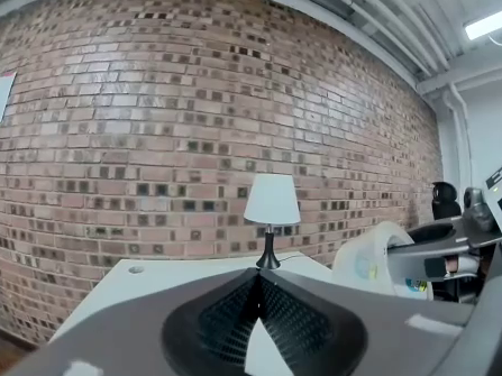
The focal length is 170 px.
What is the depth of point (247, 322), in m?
0.09
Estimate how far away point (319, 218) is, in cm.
85.2
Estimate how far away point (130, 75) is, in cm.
55.8
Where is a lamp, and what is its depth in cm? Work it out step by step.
Location: (272, 203)
Endpoints: (252, 221), (299, 221)
Span in pixels = 299 − 252 = 47 px
Actual span ≈ 16.6 cm
Depth = focal length × actual span / span in pixels = 170 × 16.6 / 47 = 60.0 cm
